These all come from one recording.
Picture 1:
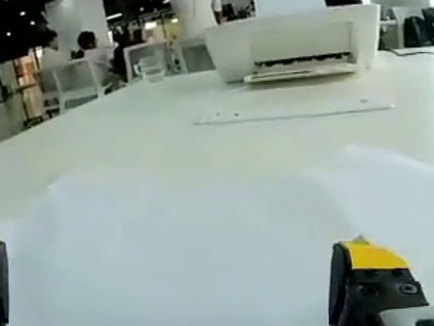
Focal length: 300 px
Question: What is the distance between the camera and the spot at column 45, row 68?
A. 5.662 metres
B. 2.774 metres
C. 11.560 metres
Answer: B.

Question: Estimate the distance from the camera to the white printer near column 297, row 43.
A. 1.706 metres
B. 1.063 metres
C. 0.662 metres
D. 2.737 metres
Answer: C.

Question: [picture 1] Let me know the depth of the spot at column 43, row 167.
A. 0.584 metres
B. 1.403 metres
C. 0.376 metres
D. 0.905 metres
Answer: C.

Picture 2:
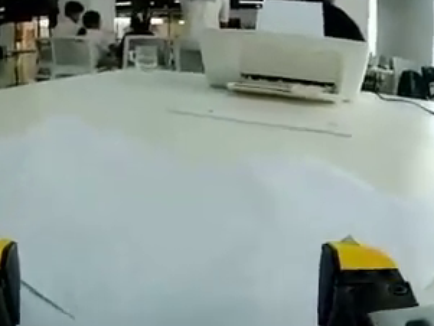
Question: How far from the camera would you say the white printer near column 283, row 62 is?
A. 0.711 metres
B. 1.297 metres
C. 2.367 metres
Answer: A.

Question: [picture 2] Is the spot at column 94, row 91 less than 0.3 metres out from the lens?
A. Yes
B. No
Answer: B.

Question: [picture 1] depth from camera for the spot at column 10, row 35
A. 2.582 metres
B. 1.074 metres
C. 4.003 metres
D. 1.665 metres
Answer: C.

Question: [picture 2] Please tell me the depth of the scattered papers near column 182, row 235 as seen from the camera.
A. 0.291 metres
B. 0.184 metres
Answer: B.

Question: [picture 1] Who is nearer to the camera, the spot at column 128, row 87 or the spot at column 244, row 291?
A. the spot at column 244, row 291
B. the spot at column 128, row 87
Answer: A.

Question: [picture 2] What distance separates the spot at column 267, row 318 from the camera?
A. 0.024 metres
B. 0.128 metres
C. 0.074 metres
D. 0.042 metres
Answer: B.

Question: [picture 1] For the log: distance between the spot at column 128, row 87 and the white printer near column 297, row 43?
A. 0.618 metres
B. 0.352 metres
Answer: A.

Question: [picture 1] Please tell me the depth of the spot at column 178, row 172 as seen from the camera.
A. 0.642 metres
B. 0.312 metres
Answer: B.

